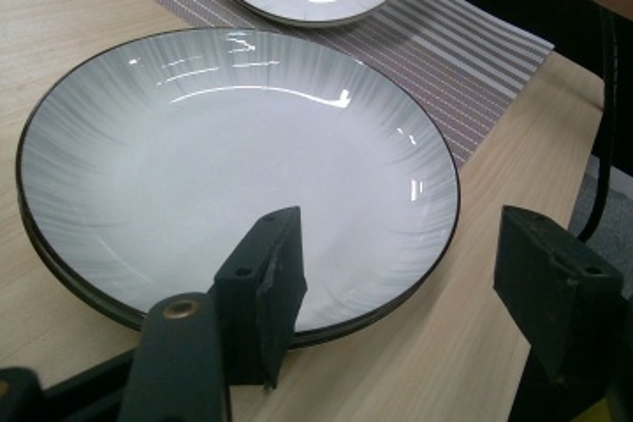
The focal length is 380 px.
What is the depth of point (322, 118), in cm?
22.5
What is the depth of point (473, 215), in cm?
23.2
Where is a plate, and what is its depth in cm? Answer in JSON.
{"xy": [215, 127], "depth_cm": 19.9}
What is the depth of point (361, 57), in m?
0.306
